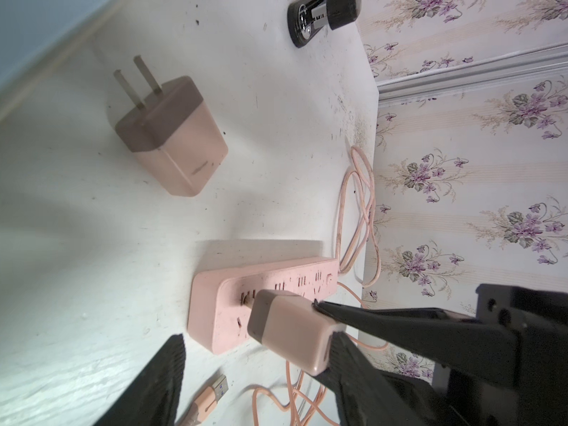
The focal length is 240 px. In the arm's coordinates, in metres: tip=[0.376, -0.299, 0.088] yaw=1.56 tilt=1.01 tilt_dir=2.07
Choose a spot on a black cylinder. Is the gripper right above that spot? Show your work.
Black cylinder: pixel (324, 18)
Where the gripper would land: (154, 300)
Error right in the image ≈ 0.153 m
Error up in the image ≈ 0.217 m
Image right, in the arm's axes = (cos(yaw), sin(yaw)) = (cos(1.56), sin(1.56)) = (0.011, 1.000)
Image up, in the arm's axes = (-sin(yaw), cos(yaw)) = (-1.000, 0.011)
Move = error right × image right + error up × image up = 0.153 × (0.011, 1.000) + 0.217 × (-1.000, 0.011) = (-0.215, 0.155) m
Goal = tip + move = (0.376, -0.299) + (-0.215, 0.155) = (0.161, -0.144) m
Distance to move = √((-0.215)² + 0.155²) = 0.265 m
Lined up (within 0.02 m)? 0.265 ≥ 0.02, so no
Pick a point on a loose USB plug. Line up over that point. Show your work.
Loose USB plug: pixel (213, 391)
Where the gripper would land: (154, 300)
Error right in the image ≈ 0.043 m
Error up in the image ≈ -0.077 m
Image right, in the arm's axes = (cos(yaw), sin(yaw)) = (cos(1.56), sin(1.56)) = (0.011, 1.000)
Image up, in the arm's axes = (-sin(yaw), cos(yaw)) = (-1.000, 0.011)
Move = error right × image right + error up × image up = 0.043 × (0.011, 1.000) + (-0.077) × (-1.000, 0.011) = (0.077, 0.042) m
Goal = tip + move = (0.376, -0.299) + (0.077, 0.042) = (0.453, -0.257) m
Distance to move = √(0.077² + 0.042²) = 0.088 m
Lined up already (within 0.02 m)? 0.088 ≥ 0.02, so no
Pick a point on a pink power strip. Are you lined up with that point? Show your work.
Pink power strip: pixel (228, 302)
Where the gripper would land: (154, 300)
Error right in the image ≈ 0.033 m
Error up in the image ≈ -0.006 m
Image right, in the arm's axes = (cos(yaw), sin(yaw)) = (cos(1.56), sin(1.56)) = (0.011, 1.000)
Image up, in the arm's axes = (-sin(yaw), cos(yaw)) = (-1.000, 0.011)
Move = error right × image right + error up × image up = 0.033 × (0.011, 1.000) + (-0.006) × (-1.000, 0.011) = (0.006, 0.033) m
Goal = tip + move = (0.376, -0.299) + (0.006, 0.033) = (0.382, -0.266) m
Distance to move = √(0.006² + 0.033²) = 0.034 m
Lined up (within 0.02 m)? 0.034 ≥ 0.02, so no
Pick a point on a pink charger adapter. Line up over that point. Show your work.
Pink charger adapter: pixel (287, 332)
Where the gripper would land: (154, 300)
Error right in the image ≈ 0.033 m
Error up in the image ≈ -0.011 m
Image right, in the arm's axes = (cos(yaw), sin(yaw)) = (cos(1.56), sin(1.56)) = (0.011, 1.000)
Image up, in the arm's axes = (-sin(yaw), cos(yaw)) = (-1.000, 0.011)
Move = error right × image right + error up × image up = 0.033 × (0.011, 1.000) + (-0.011) × (-1.000, 0.011) = (0.011, 0.033) m
Goal = tip + move = (0.376, -0.299) + (0.011, 0.033) = (0.387, -0.266) m
Distance to move = √(0.011² + 0.033²) = 0.035 m
Lined up already (within 0.02 m)? 0.035 ≥ 0.02, so no
